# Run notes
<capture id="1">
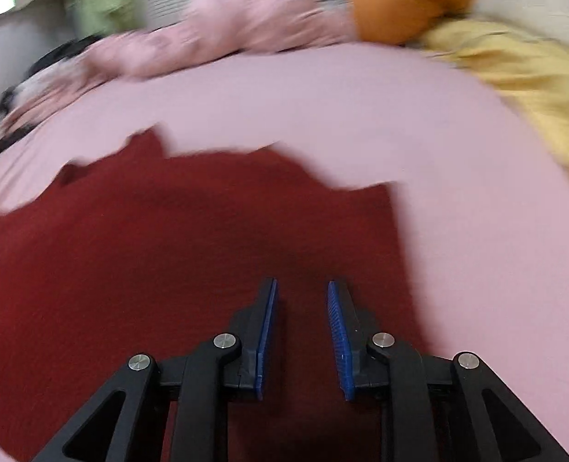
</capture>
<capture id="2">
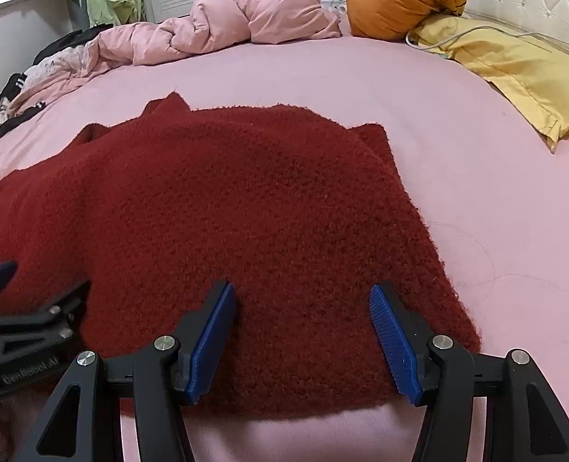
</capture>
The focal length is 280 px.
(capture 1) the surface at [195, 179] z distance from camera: 7in.
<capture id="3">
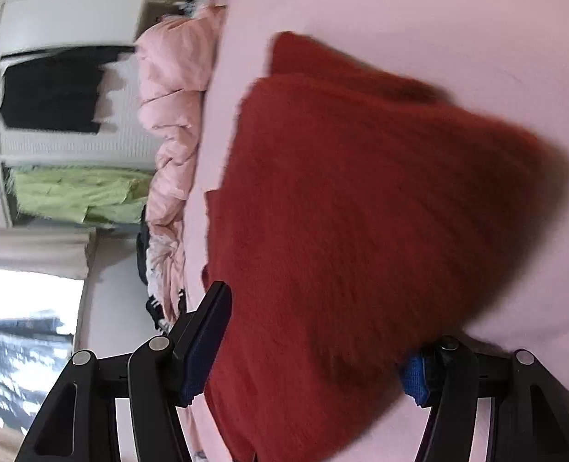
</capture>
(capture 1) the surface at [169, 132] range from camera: 13in.
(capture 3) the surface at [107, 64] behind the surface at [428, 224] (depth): 42in.
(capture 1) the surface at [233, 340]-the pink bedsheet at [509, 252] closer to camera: The surface at [233, 340].
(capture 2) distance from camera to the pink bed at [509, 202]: 7in.
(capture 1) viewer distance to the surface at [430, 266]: 6in.
